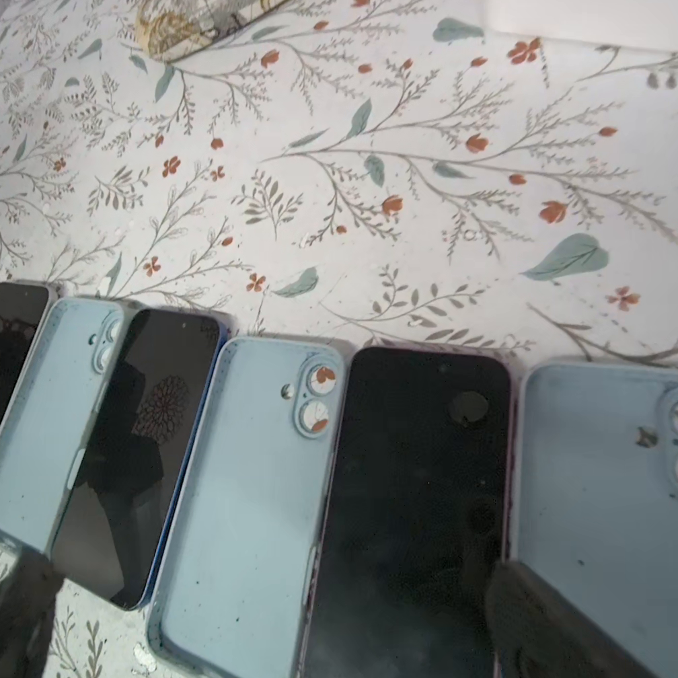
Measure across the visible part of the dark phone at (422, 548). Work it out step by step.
Actual size ~ 7.0 cm
Opposite edges: (322, 541), (500, 555)
Size in pixels = sqrt((500 - 322)**2 + (555 - 541)**2) = 179 px
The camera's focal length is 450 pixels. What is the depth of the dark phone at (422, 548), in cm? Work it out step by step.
Depth = focal length * actual size / size in pixels = 450 * 7.0 / 179 = 17.6 cm
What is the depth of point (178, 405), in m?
0.25
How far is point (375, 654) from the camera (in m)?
0.18
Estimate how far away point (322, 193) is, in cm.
27.3
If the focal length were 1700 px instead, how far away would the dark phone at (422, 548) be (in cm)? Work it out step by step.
Depth = focal length * actual size / size in pixels = 1700 * 7.0 / 179 = 66.5 cm
